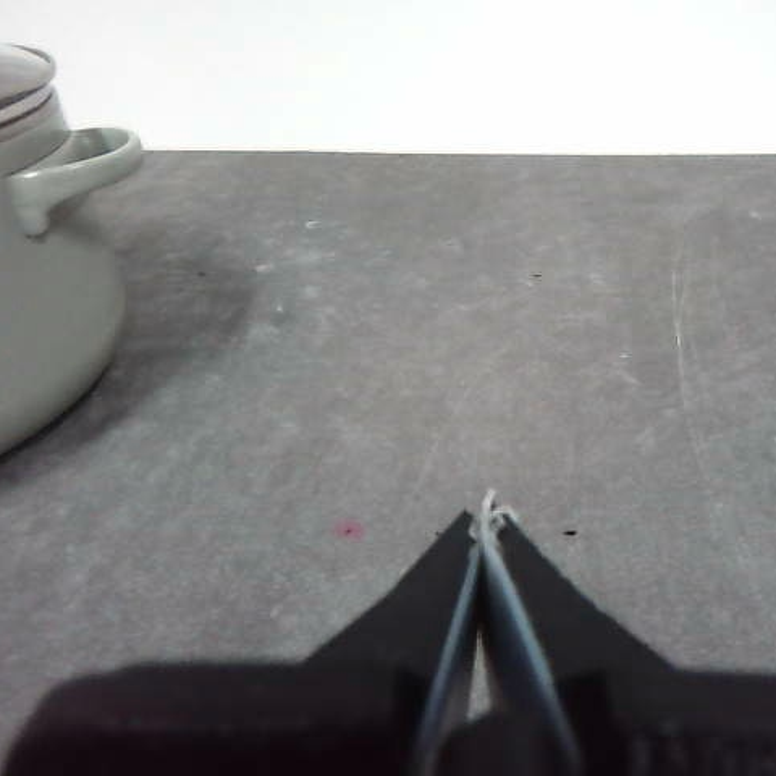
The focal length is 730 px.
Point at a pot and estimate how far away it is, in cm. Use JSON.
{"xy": [44, 291], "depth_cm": 30.4}
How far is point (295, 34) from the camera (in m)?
0.655
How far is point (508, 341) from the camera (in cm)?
41.8
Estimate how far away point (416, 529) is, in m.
0.292
